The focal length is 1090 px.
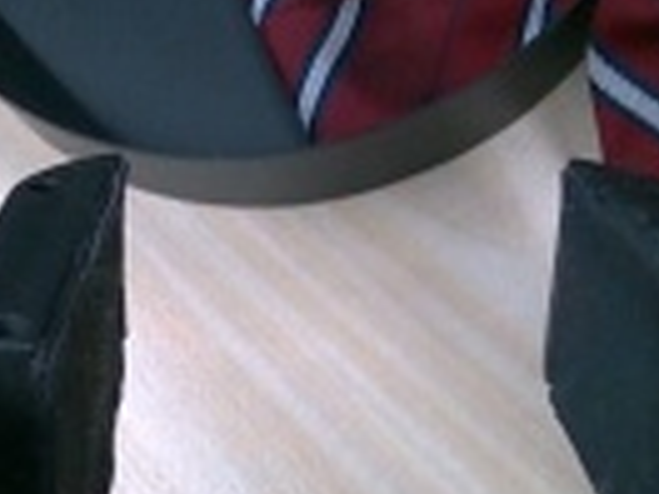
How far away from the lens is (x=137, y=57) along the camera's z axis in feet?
0.696

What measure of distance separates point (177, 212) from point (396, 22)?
0.054m

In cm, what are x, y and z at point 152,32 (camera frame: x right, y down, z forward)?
(-3.6, -4.3, 21.3)

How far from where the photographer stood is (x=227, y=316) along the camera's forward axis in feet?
0.652

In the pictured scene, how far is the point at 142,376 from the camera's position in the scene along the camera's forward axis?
0.198 meters

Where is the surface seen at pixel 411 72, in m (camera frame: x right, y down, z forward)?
(0.014, -0.032, 0.195)

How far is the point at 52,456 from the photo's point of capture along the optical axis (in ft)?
0.237

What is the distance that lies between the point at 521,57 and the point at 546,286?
0.042 m

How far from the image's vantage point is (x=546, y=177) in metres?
0.198

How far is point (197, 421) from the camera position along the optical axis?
0.639 feet

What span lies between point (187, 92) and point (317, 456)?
0.073 metres

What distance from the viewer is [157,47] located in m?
0.212

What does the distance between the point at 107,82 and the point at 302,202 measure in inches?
1.86

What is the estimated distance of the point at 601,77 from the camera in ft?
0.591

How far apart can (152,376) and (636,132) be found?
3.70 inches

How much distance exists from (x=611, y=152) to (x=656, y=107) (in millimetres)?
11

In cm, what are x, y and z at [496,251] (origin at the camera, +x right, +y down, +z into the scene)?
(2.9, 0.0, 19.6)

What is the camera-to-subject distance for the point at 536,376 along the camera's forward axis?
19.0cm
